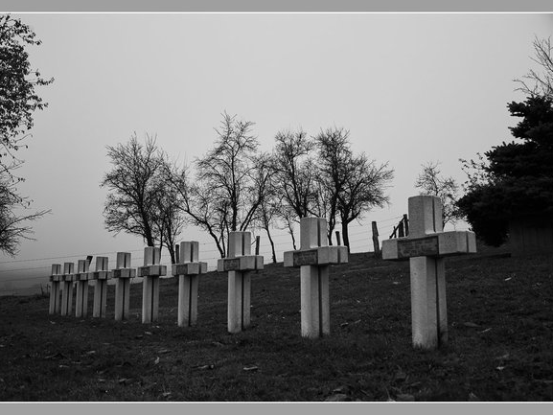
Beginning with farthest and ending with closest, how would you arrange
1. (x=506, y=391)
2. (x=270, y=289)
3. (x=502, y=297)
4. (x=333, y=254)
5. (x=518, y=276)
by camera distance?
(x=270, y=289) > (x=518, y=276) > (x=502, y=297) > (x=333, y=254) > (x=506, y=391)

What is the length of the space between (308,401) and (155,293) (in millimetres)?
10008

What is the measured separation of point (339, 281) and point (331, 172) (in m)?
16.2

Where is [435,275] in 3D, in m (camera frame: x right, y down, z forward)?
(2.18, 0.93, 7.55)

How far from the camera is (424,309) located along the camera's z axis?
7433 millimetres

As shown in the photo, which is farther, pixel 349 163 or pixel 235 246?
pixel 349 163

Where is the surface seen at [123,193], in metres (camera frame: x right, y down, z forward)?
(-7.60, -0.71, 27.00)

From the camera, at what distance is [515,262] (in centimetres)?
1624

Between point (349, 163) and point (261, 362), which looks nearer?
point (261, 362)

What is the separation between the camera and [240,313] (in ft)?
36.4

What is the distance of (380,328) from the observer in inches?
367

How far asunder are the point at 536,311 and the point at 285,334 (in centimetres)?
420

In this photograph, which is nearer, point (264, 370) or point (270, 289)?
point (264, 370)

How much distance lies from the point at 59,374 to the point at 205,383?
2206 mm

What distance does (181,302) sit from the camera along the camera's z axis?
12.9m

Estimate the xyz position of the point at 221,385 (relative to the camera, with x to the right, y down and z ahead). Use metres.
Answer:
(-0.61, 1.99, 6.11)

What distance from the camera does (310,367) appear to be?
6.66 meters

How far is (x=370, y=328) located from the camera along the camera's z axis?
9422mm

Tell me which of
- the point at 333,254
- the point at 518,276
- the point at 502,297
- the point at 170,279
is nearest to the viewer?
the point at 333,254

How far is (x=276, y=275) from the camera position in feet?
78.0

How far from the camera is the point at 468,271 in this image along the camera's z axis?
50.5 feet

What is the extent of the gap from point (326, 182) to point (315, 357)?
87.6 ft

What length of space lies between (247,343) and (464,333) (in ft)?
11.1
